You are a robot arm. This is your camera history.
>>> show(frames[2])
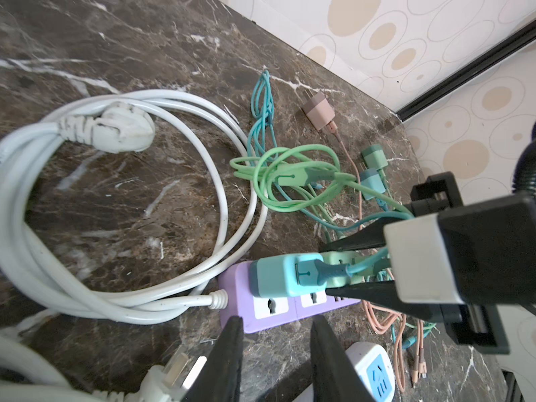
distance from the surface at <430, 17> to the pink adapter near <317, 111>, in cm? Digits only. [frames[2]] 37.3
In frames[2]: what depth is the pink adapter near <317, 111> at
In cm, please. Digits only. 35.4
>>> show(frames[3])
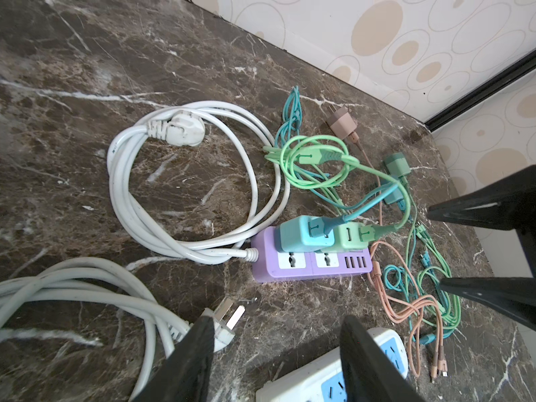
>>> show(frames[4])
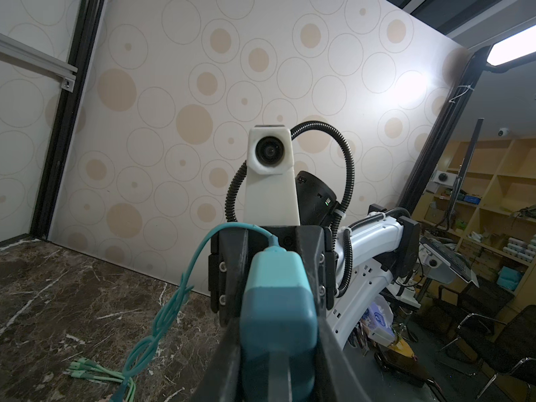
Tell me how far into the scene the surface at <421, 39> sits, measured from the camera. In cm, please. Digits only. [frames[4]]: 64.4
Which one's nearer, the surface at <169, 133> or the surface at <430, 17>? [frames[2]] surface at <169, 133>
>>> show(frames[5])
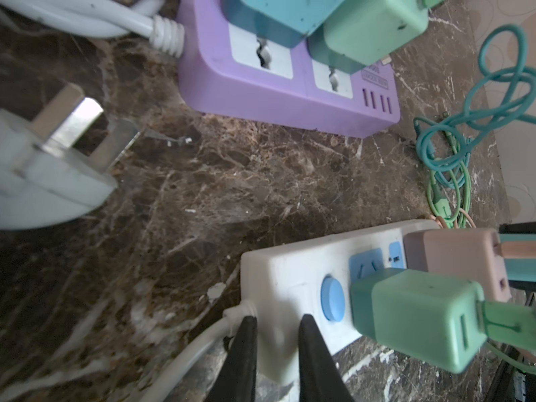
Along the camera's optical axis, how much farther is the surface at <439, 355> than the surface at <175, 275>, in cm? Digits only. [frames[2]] 19.0
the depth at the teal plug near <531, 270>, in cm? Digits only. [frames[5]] 12.3
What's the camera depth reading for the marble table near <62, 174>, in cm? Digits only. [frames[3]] 19.0
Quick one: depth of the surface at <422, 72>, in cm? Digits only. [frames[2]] 60.7
